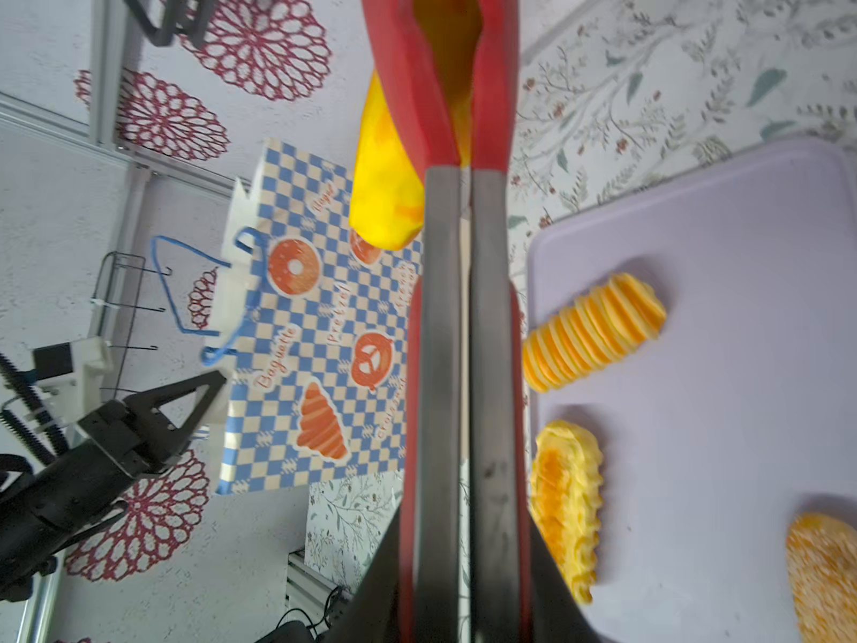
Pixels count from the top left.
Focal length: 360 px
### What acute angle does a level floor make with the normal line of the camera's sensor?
39 deg

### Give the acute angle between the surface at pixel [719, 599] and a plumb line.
88 deg

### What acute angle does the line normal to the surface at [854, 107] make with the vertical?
0 deg

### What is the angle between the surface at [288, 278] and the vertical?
3 deg

